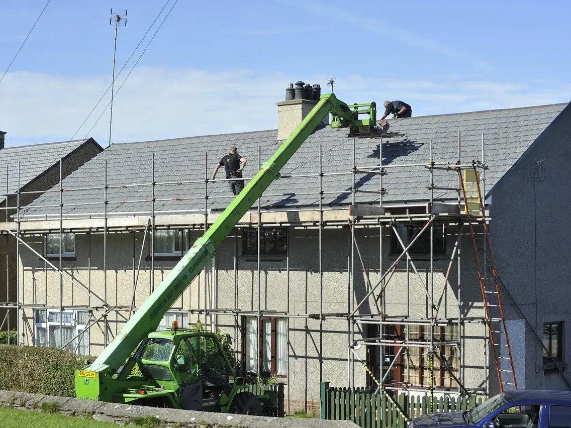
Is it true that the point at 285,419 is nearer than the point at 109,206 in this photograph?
Yes

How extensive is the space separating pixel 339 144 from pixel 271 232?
356 cm

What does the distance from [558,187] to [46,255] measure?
14.2 meters

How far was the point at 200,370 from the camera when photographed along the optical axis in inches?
594

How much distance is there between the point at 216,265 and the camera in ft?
69.8

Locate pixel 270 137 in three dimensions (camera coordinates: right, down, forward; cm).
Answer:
(-44, -226, 2519)

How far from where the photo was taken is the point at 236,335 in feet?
68.3

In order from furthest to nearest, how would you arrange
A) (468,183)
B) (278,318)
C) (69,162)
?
(69,162)
(278,318)
(468,183)

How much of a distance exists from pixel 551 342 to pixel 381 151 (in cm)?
592

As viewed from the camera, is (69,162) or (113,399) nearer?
(113,399)

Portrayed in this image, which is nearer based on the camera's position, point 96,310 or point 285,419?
point 285,419

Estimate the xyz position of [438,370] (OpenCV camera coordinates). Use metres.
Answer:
(3.20, 3.28, 17.92)

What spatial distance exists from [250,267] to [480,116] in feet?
22.4

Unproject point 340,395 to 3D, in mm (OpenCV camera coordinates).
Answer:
(1061, 3502, 16500)

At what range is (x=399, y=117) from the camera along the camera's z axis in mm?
23375

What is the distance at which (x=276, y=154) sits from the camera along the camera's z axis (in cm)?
1880

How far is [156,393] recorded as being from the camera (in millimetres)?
14453

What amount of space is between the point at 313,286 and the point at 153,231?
4.26m

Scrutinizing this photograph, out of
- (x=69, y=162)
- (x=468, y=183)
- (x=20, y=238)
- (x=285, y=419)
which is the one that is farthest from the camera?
(x=69, y=162)

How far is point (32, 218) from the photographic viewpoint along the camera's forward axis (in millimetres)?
25187

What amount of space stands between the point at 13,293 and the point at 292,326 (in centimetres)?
1265

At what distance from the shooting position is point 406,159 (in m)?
20.0

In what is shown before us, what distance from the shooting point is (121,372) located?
1483 centimetres
